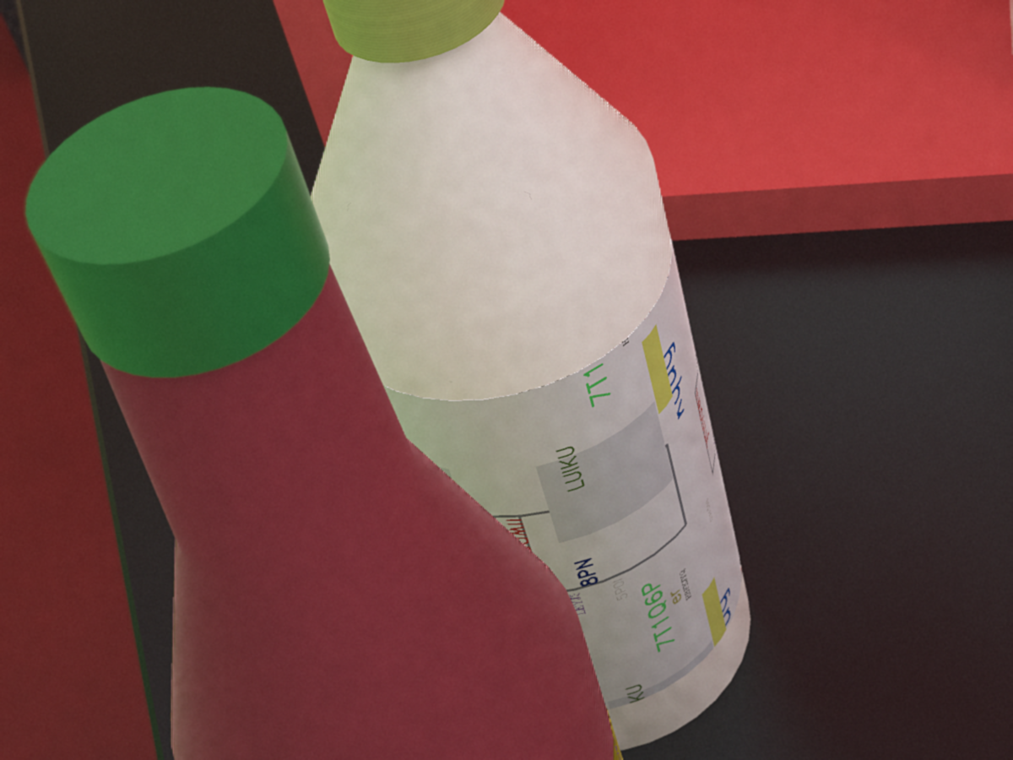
- 3D distance between point (784,15) and point (552,665): 351 mm.
- estimated 3D distance, point (712,318) to point (469,116): 195 mm.
- viewer distance to point (552,665): 276 mm.
- point (625,558) camera range: 401 mm.
- true distance point (666,295) to point (322,147): 260 mm.
- more remote of point (712,318) and point (322,147): Point (322,147).
- less depth (point (784,15) vs point (469,116)): Point (469,116).
- camera range to point (666,295): 379 mm.
